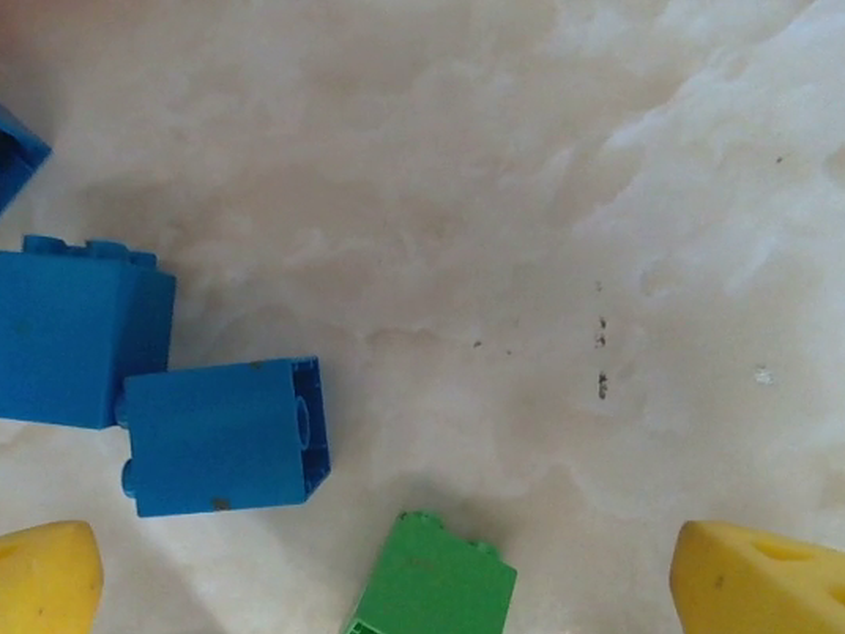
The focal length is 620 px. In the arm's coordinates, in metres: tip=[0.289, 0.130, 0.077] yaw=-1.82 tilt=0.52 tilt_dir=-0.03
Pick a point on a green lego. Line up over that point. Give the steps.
Green lego: at (426, 604)
Where the gripper would land: (417, 469)
Offset right in the image ≈ 0.004 m
Offset up in the image ≈ -0.026 m
Image right, in the arm's axes = (cos(yaw), sin(yaw)) = (cos(-1.82), sin(-1.82)) = (-0.247, -0.969)
Image up, in the arm's axes = (-sin(yaw), cos(yaw)) = (0.969, -0.247)
Move = offset right × image right + offset up × image up = 0.004 × (-0.247, -0.969) + (-0.026) × (0.969, -0.247) = (-0.026, 0.003) m
Target = tip + move = (0.289, 0.130) + (-0.026, 0.003) = (0.263, 0.133) m
Distance to move = √((-0.026)² + 0.003²) = 0.026 m
Lined up before moving (within 0.02 m)? 0.026 ≥ 0.02, so no
